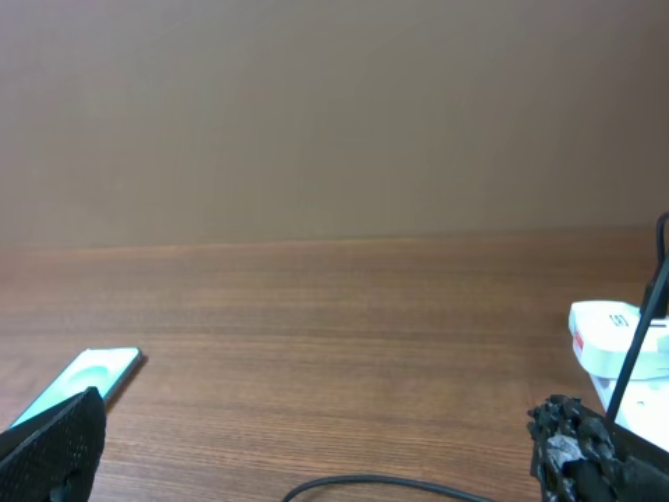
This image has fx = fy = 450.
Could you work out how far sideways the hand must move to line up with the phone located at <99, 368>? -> Centering the tool tip on the phone located at <99, 368> calls for a sideways translation of 8.3 inches to the left.
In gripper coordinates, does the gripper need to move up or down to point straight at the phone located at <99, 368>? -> For pointing at the phone located at <99, 368>, the required vertical shift in the end effector's frame is down.
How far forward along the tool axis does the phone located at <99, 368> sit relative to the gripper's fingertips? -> Depth-wise, along the approach, the phone located at <99, 368> lies in front of the fingers by 10.3 inches.
